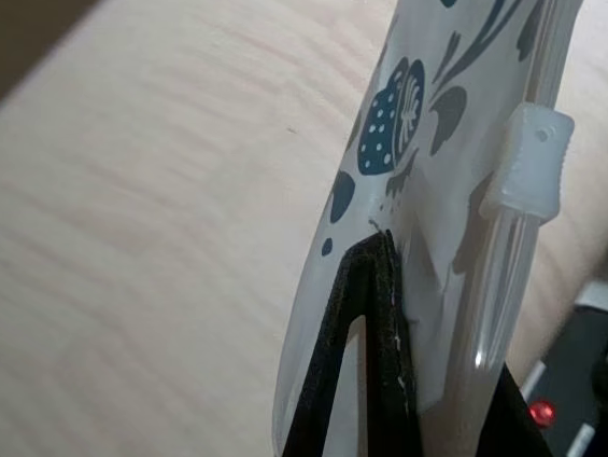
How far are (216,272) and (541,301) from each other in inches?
4.38

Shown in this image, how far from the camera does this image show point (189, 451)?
0.214 meters

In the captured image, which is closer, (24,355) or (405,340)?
(405,340)

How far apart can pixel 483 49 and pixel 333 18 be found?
0.548 feet

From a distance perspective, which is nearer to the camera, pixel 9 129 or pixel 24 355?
pixel 24 355

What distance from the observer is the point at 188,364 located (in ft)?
0.733

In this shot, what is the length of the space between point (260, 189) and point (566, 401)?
59.6 centimetres

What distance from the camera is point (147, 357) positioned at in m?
0.224

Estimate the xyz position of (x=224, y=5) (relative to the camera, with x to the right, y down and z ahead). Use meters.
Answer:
(-0.030, -0.083, 0.272)

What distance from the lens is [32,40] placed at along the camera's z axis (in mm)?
267

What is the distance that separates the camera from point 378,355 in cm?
9.3

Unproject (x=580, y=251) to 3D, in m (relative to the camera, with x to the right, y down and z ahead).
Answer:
(0.098, 0.008, 0.243)

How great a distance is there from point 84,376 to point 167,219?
0.191 feet

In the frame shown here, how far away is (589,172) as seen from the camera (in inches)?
9.83

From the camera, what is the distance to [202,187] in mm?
245

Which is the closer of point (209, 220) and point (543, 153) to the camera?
point (543, 153)

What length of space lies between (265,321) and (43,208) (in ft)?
0.280

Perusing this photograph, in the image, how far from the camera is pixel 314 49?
10.43 inches

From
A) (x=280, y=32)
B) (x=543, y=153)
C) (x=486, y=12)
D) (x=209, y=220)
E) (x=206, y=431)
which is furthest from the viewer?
(x=280, y=32)

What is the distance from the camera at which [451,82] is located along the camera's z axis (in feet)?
0.393

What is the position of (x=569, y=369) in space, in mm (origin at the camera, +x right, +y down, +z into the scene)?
(289, 153, 735)

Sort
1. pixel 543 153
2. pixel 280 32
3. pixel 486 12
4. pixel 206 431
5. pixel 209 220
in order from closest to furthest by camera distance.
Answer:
pixel 543 153, pixel 486 12, pixel 206 431, pixel 209 220, pixel 280 32
